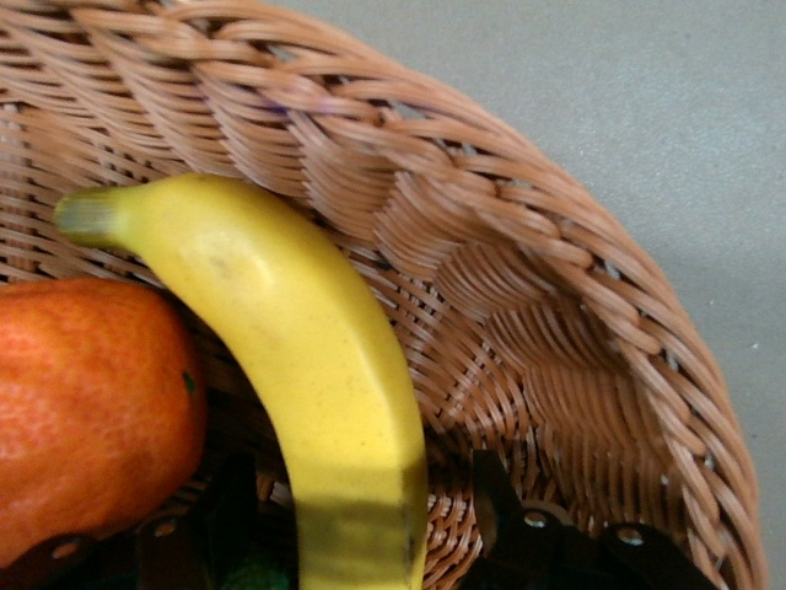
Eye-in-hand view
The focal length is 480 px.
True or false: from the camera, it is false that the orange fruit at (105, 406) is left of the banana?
False.
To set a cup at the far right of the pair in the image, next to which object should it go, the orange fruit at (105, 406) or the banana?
The banana.
